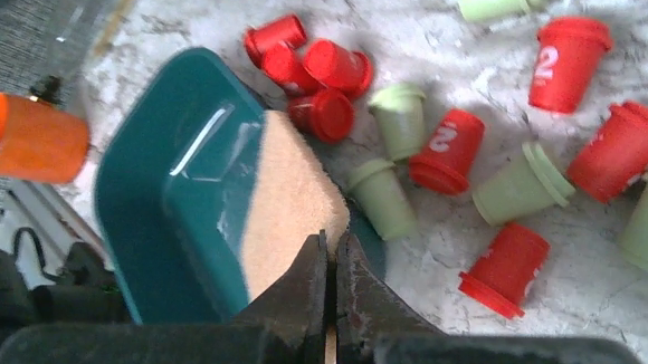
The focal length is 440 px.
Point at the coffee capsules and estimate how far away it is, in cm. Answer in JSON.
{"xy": [522, 184], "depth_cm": 21.4}
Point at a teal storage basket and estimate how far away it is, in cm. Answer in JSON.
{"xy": [159, 201], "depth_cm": 39.0}
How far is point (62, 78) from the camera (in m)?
0.524
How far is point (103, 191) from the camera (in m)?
0.351
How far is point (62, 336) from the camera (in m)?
0.033
